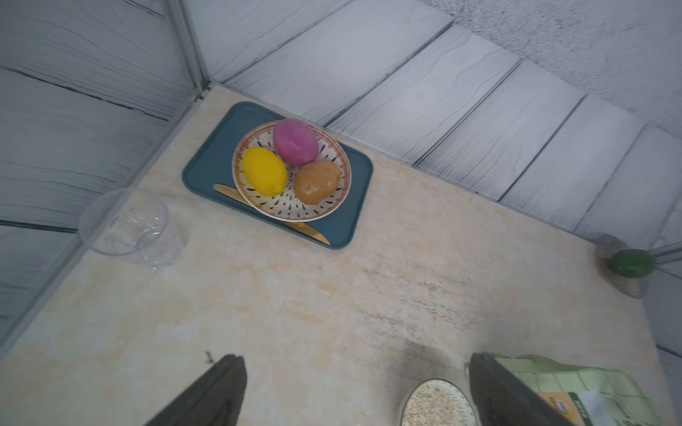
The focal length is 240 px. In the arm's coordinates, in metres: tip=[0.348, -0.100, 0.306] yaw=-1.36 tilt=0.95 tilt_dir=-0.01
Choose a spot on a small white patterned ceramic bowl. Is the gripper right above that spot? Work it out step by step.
Small white patterned ceramic bowl: pixel (282, 206)
Spot straight below the gripper: (289, 349)
Error right in the image: about -0.033 m
Error up in the image: about 0.210 m
Image right, in the arm's axes = (cos(yaw), sin(yaw)) = (cos(-1.36), sin(-1.36)) = (0.209, -0.978)
Image up, in the arm's axes = (-sin(yaw), cos(yaw)) = (0.978, 0.209)
Move = error right * image right + error up * image up = -0.033 * (0.209, -0.978) + 0.210 * (0.978, 0.209) = (0.198, 0.076) m
New position = tip + move = (0.348, -0.100) + (0.198, 0.076) = (0.546, -0.024) m
Distance to move = sqrt(0.198^2 + 0.076^2) = 0.212 m
Lined up (within 0.02 m)? 0.212 >= 0.02, so no
